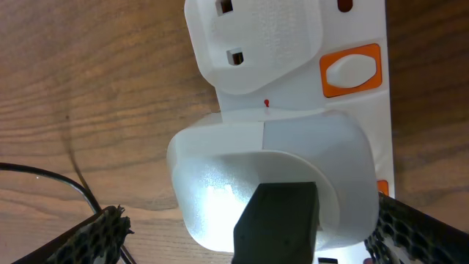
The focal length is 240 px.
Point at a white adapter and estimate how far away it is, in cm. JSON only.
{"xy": [292, 54], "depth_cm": 8.2}
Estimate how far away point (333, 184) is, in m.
0.062
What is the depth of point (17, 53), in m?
0.167
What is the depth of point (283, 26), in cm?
8.0
